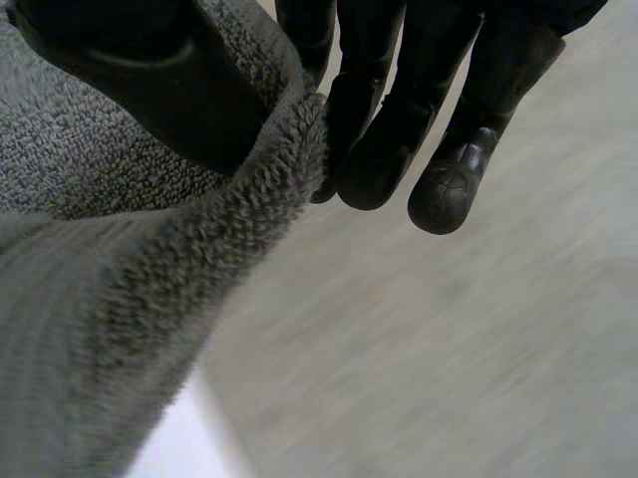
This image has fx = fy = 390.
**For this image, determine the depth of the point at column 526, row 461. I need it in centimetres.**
46.1 centimetres

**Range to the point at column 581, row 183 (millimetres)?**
519 millimetres

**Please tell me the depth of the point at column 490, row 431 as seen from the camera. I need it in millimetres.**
478 millimetres

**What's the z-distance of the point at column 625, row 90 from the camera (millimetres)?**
533 millimetres

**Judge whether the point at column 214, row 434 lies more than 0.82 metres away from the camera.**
no

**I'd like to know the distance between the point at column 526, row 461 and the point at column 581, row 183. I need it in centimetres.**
35.8 centimetres

